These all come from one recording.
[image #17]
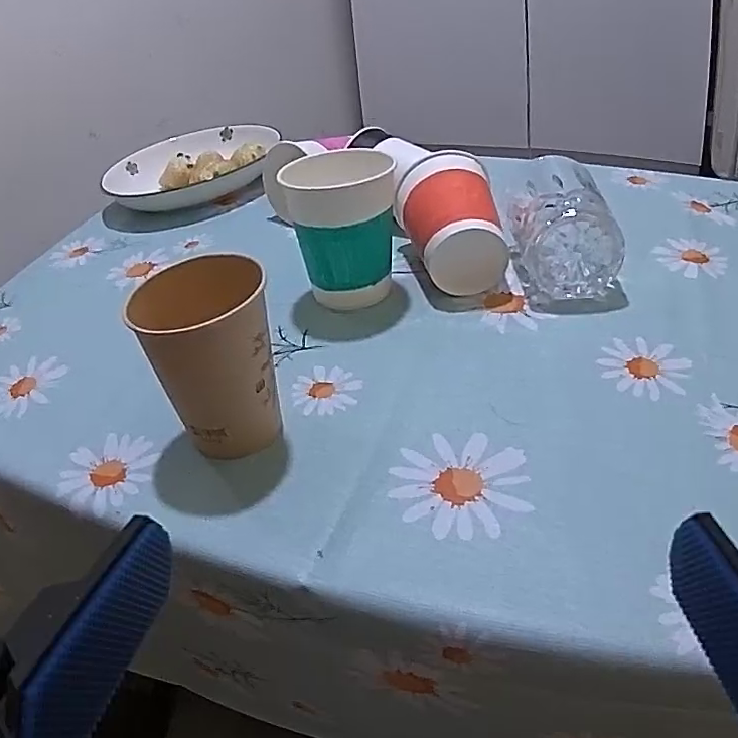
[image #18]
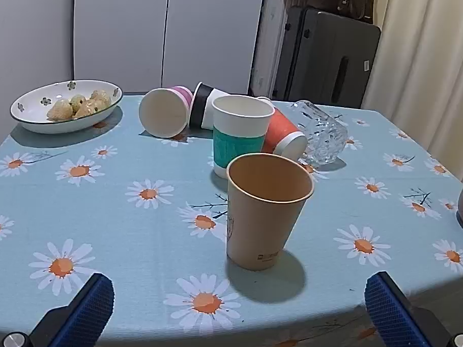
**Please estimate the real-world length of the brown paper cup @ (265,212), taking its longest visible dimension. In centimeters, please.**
~10.3 centimeters.

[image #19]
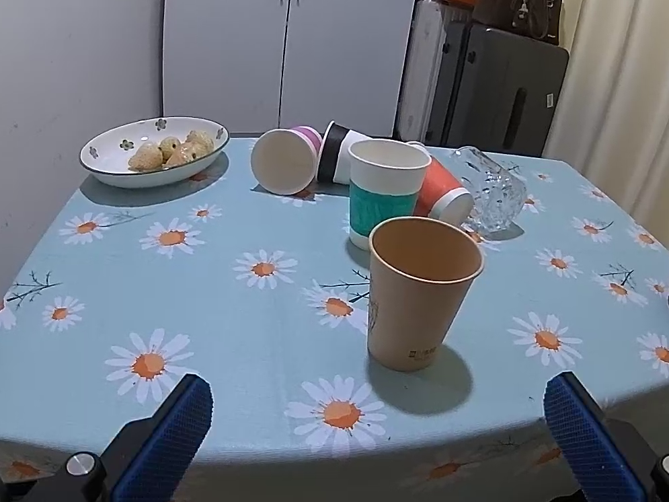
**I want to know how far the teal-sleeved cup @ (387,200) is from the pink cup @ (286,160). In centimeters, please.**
~15.5 centimeters.

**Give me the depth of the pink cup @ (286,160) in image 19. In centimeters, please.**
~44.8 centimeters.

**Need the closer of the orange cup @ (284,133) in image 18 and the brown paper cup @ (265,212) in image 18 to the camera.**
The brown paper cup.

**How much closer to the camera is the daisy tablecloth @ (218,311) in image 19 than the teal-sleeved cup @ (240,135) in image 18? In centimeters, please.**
5.2 centimeters.

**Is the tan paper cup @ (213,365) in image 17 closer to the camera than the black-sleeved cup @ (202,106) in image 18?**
Yes.

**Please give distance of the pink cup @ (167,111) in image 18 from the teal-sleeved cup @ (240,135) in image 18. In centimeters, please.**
~15.4 centimeters.

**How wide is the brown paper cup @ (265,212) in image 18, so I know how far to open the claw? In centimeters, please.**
~5.8 centimeters.

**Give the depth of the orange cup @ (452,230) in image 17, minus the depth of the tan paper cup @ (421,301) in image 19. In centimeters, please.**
14.5 centimeters.

